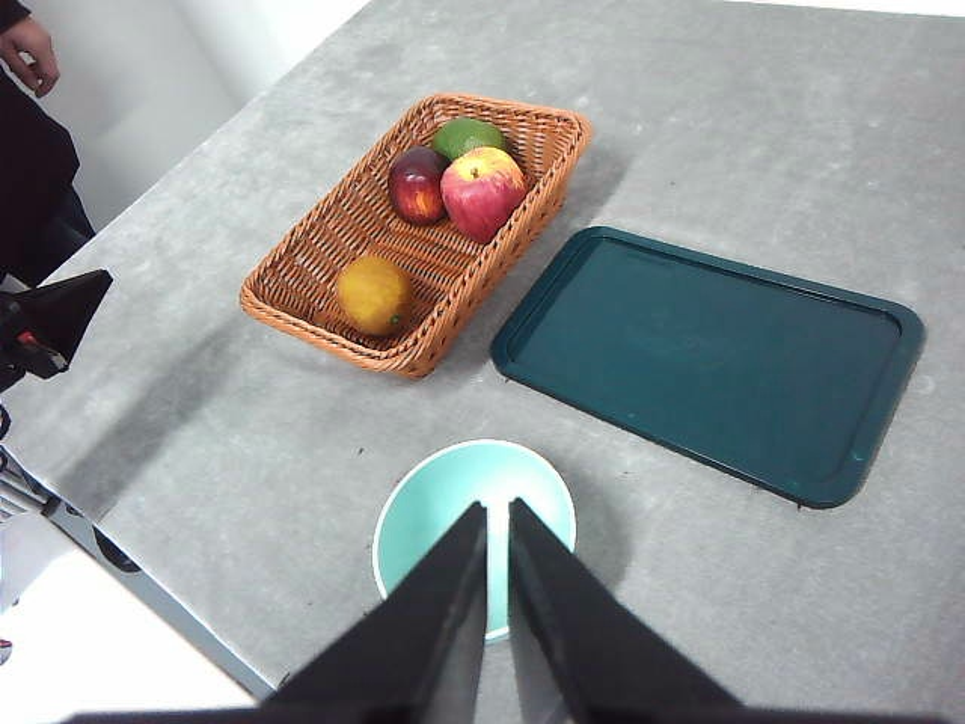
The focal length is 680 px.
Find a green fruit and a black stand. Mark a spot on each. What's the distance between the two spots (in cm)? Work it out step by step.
Green fruit: pixel (466, 134), depth ≈ 60.9 cm
Black stand: pixel (44, 325), depth ≈ 46.4 cm
Difference in the image plane ≈ 33.2 cm
Depth difference = 60.9 - 46.4 = 14.5 cm
Straight-line distance = sqrt(difference in the image plane^2 + depth difference^2) = sqrt(33.2^2 + 14.5^2) = 36.2 cm
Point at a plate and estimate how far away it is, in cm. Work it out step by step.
Location: (709, 355)
Edges: (543, 273), (890, 422)
Apparent size = sqrt((890 - 543)^2 + (422 - 273)^2) = 378 px
True size ≈ 27.2 cm
Depth = focal length * true size / apparent size = 680 * 27.2 / 378 = 48.9 cm
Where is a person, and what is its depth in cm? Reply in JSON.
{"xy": [42, 52], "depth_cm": 81.9}
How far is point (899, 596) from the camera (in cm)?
36.6
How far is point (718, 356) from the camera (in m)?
0.478
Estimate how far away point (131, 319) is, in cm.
67.5
